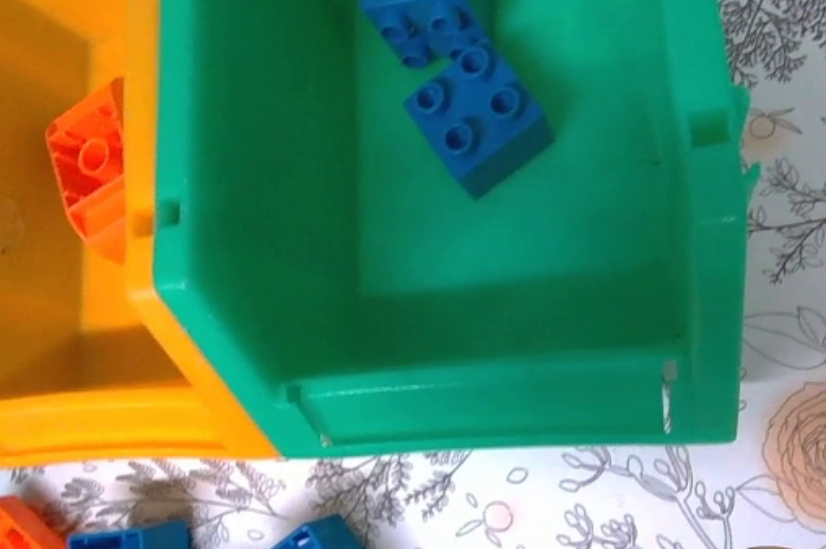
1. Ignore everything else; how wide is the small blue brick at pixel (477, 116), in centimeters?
roughly 3.1 cm
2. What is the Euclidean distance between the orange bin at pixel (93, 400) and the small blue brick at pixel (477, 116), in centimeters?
Approximately 13.9 cm.
